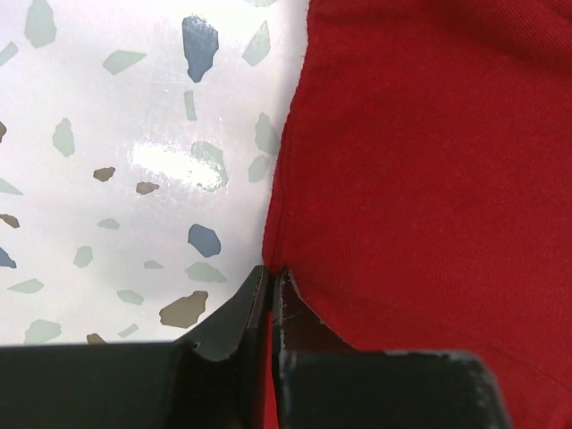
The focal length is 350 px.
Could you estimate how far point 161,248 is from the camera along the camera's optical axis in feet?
0.48

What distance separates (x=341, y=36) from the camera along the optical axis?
117 mm

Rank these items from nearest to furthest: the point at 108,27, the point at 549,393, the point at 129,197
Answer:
the point at 108,27, the point at 129,197, the point at 549,393

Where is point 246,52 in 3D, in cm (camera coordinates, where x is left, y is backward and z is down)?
(1.6, -12.0, -5.7)

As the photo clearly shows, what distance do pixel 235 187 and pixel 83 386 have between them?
11.0 cm

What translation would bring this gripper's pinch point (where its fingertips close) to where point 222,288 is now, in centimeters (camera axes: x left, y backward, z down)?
(2.3, -0.5, 0.7)

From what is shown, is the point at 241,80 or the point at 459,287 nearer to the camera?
the point at 241,80

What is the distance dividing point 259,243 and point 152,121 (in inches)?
2.47

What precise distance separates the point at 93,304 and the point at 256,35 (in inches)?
5.18

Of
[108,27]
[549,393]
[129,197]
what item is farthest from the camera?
[549,393]

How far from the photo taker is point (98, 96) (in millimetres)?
123

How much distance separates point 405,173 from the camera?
134 millimetres

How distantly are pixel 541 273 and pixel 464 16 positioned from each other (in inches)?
4.42

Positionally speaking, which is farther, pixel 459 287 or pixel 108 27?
pixel 459 287

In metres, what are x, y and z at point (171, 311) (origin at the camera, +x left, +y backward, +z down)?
(0.054, -0.156, 0.042)

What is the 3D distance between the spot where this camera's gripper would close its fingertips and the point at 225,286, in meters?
0.02

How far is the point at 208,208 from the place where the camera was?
0.459 feet

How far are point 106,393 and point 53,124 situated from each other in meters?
0.13

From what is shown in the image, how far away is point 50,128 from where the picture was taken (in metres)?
0.13

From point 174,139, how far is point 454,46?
0.10 metres

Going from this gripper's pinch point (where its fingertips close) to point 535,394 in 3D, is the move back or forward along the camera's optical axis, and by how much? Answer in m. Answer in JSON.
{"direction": "forward", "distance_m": 0.024}

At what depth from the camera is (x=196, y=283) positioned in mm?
152

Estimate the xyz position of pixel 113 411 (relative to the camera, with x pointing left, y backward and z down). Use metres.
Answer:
(0.015, -0.030, 0.017)

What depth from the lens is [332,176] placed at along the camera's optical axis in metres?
0.13

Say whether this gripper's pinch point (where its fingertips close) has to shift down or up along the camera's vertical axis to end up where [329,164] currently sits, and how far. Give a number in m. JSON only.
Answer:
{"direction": "up", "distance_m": 0.044}

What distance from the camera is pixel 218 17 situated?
0.12 m

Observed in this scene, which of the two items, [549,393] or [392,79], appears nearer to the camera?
[392,79]
